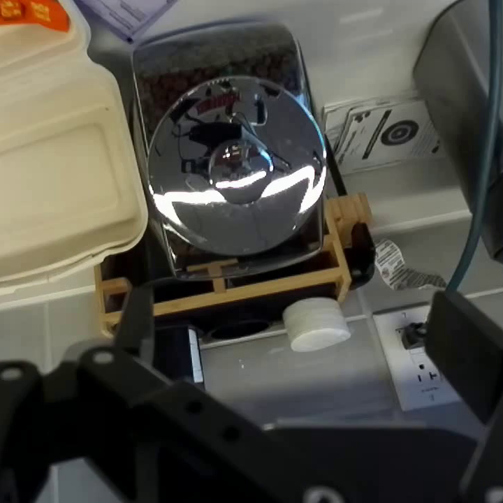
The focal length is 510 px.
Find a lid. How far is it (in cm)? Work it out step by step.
Location: (237, 168)
Endpoints: (237, 75), (237, 256)
Size in the image = 256 − 75 = 181 px
Physical size ≈ 12.8 cm
Distance = focal length × physical size / size in the image = 510 × 12.8 / 181 = 36.1 cm
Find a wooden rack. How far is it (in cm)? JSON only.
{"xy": [230, 297], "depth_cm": 50.9}
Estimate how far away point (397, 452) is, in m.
0.09
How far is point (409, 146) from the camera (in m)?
0.64
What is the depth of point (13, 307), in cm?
70.3
